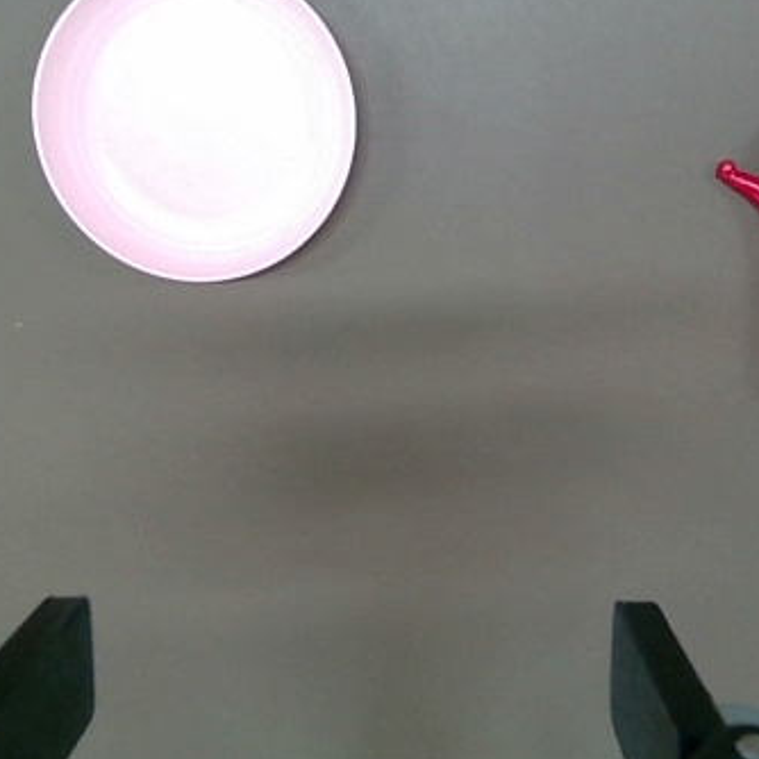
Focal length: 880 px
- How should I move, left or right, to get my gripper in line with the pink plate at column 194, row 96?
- Left
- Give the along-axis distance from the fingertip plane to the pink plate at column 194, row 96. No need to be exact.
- 40 cm
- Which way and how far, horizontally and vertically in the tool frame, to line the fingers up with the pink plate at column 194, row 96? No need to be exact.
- Left: 13 cm, then up: 15 cm
